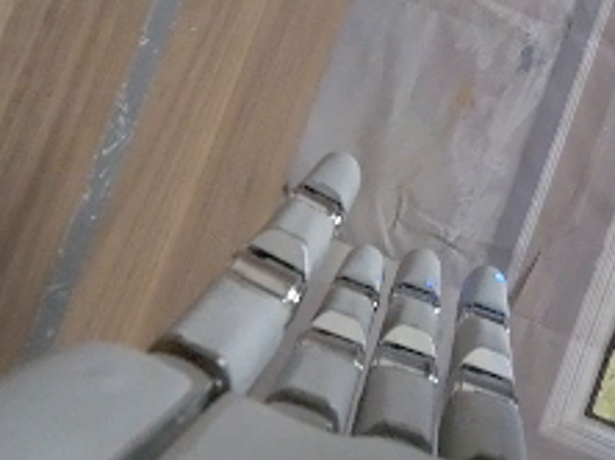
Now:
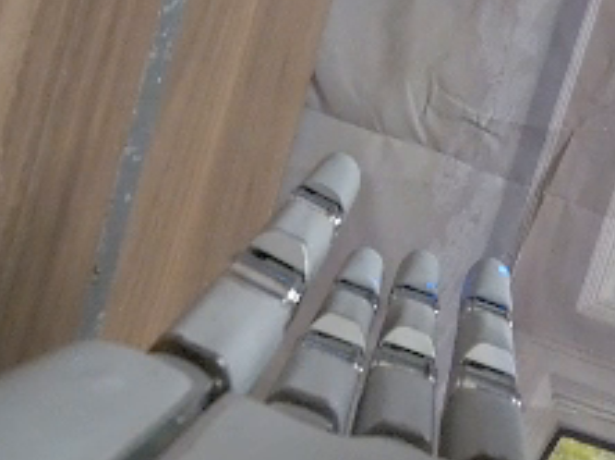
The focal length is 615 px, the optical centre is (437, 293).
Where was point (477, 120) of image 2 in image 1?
[445, 236]
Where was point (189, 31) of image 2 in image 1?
[133, 170]
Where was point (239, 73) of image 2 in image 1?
[195, 197]
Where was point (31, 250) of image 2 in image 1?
out of view
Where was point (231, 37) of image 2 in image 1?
[185, 167]
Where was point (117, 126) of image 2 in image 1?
[39, 270]
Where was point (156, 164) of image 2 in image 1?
[88, 298]
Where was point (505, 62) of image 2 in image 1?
[475, 182]
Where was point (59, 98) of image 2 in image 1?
out of view
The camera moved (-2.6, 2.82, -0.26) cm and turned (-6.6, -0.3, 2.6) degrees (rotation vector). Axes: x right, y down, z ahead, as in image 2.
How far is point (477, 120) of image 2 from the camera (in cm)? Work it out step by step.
Match in image 1: (445, 236)
Lens distortion: small, but non-square pixels can throw off triangulation
Estimated depth ≈ 48.8 cm
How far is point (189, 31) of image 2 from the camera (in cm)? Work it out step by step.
Match in image 1: (133, 170)
Lens distortion: small, but non-square pixels can throw off triangulation
Estimated depth ≈ 25.0 cm
